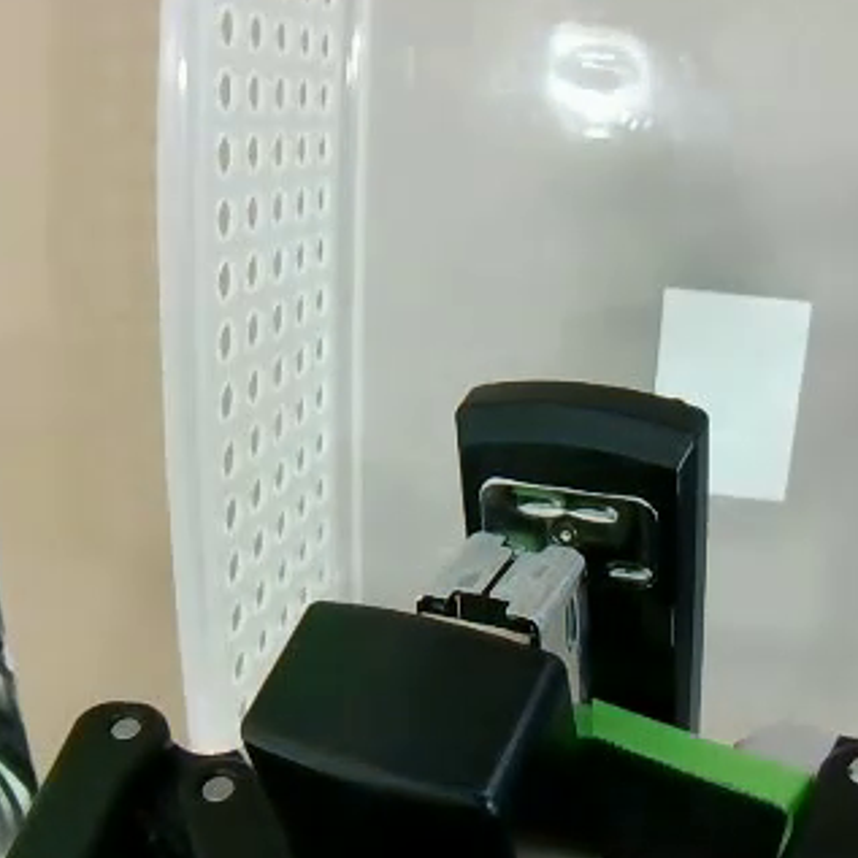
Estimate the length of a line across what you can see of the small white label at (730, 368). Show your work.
Real size: about 5.0 cm
Edge pixels: (718, 497), (737, 295)
Size in pixels = sqrt((737 - 718)^2 + (497 - 295)^2) = 203 px
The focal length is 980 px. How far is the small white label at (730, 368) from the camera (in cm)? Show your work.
Depth = focal length * real size / size in pixels = 980 * 5.0 / 203 = 24.1 cm
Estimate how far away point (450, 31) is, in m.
0.223
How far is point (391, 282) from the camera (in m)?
0.240
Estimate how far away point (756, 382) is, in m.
0.232
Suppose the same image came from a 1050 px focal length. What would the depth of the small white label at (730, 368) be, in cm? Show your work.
Depth = focal length * real size / size in pixels = 1050 * 5.0 / 203 = 25.9 cm
